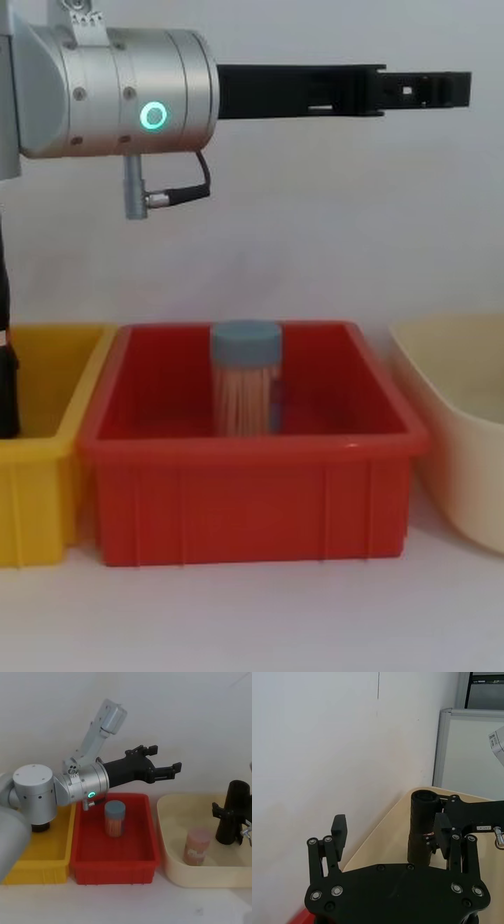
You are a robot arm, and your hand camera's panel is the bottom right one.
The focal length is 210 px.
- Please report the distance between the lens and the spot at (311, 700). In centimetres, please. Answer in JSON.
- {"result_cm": 21.6}
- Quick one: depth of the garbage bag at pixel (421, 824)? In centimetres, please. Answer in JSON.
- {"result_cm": 33.1}
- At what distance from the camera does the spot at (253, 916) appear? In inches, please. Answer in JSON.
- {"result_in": 8.6}
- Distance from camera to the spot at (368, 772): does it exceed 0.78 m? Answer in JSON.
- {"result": false}
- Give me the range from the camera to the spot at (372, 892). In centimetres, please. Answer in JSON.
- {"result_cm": 10.3}
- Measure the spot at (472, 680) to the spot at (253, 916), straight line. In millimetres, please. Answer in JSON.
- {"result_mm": 1221}
